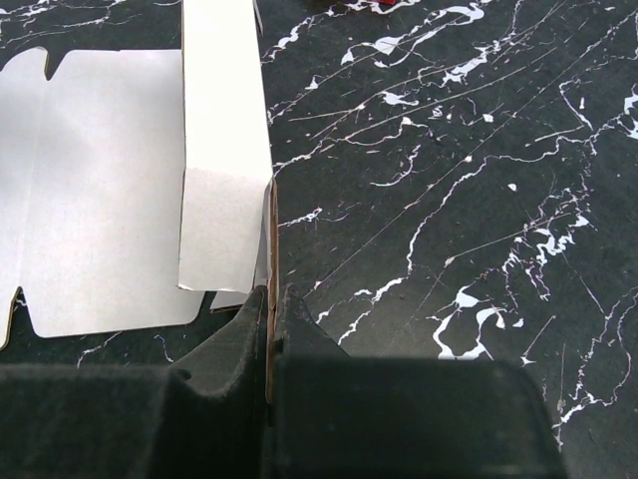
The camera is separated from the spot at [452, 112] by 25.2 centimetres.
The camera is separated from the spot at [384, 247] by 20.2 centimetres.
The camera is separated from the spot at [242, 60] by 13.4 centimetres.
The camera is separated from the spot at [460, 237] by 21.0 centimetres.
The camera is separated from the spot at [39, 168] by 19.5 centimetres.
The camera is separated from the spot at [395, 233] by 20.7 centimetres.
